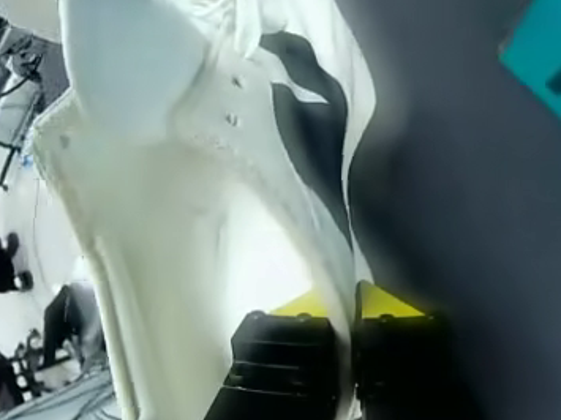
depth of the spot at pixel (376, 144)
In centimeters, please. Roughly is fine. It's roughly 26 cm from the lens.
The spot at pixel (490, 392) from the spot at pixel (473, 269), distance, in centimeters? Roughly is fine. It's about 13 cm.
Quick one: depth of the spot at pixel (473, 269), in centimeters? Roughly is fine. Close to 23 cm.
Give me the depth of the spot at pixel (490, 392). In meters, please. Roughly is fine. It's 0.23 m away.
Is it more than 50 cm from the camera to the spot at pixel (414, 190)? No
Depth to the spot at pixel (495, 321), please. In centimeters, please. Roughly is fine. Maybe 23 cm.
